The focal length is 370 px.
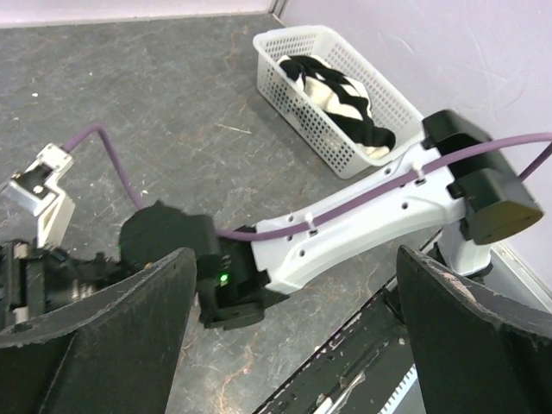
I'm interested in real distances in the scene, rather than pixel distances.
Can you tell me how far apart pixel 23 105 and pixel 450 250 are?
637mm

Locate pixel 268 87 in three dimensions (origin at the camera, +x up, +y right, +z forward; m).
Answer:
(0.234, -0.013, 0.733)

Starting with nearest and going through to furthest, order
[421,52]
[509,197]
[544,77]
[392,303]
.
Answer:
[509,197] → [392,303] → [544,77] → [421,52]

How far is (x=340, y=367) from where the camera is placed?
517mm

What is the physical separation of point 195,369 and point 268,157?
1.256 ft

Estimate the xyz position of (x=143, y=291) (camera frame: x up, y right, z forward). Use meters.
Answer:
(-0.022, -0.035, 0.101)

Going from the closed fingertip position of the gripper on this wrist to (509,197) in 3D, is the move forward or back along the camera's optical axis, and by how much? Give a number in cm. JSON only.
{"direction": "forward", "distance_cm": 10.8}

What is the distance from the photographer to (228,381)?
1.498ft

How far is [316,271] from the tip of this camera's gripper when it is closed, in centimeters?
18.0

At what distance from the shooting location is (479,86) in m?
0.742

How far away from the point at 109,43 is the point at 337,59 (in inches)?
18.66

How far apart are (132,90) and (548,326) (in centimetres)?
69.5

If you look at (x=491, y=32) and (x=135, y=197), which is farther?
(x=491, y=32)

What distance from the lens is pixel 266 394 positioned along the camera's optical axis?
1.523 feet

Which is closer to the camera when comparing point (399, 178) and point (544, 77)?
point (399, 178)

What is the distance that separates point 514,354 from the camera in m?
0.064

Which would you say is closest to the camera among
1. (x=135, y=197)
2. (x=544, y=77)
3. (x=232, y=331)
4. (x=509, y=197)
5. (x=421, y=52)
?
(x=509, y=197)

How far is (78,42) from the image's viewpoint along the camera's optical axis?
2.197 feet

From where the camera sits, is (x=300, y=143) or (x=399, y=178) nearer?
(x=399, y=178)

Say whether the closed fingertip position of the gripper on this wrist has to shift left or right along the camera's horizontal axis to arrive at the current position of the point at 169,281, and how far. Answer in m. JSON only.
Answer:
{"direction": "left", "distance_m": 0.041}

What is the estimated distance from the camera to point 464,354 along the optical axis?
8.5 centimetres

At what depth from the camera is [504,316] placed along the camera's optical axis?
0.075 meters

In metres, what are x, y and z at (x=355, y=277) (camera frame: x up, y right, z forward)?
(-0.117, 0.134, 0.616)

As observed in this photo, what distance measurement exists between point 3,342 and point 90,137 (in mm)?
575

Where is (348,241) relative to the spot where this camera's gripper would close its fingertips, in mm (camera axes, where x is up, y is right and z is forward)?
(-9, 52, 149)

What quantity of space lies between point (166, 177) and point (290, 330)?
296 millimetres

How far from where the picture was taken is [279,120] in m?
0.761
